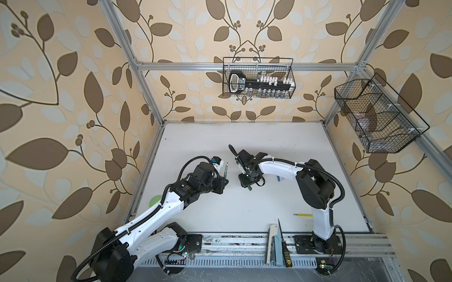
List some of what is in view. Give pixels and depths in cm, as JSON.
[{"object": "beige blue utility tool", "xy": [274, 252], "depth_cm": 70.9}, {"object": "black socket set rail", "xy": [260, 86], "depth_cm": 85.8}, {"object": "black screwdriver", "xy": [287, 253], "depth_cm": 70.8}]
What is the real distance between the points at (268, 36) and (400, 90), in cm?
60.9
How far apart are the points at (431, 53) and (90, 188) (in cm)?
133.4
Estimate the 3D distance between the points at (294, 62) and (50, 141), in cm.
104.8
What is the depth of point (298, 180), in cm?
50.9
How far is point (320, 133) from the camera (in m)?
1.173
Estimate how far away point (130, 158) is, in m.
0.925
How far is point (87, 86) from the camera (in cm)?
64.3
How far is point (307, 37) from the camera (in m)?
0.835
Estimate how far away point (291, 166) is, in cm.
57.0
